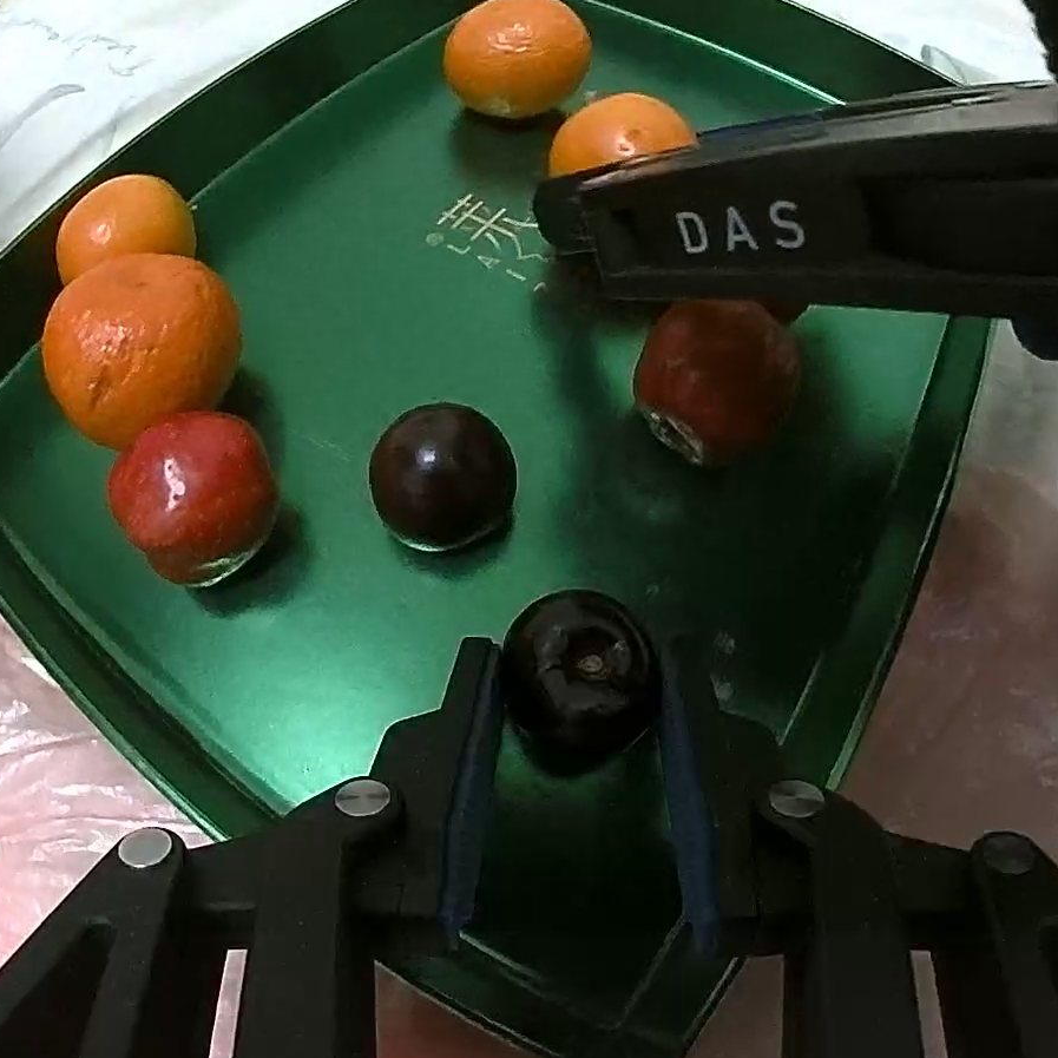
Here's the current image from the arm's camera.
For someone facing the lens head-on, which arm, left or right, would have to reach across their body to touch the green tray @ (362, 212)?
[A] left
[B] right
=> A
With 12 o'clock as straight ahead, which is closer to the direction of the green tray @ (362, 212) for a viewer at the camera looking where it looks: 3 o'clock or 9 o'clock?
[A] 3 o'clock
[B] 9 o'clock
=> B
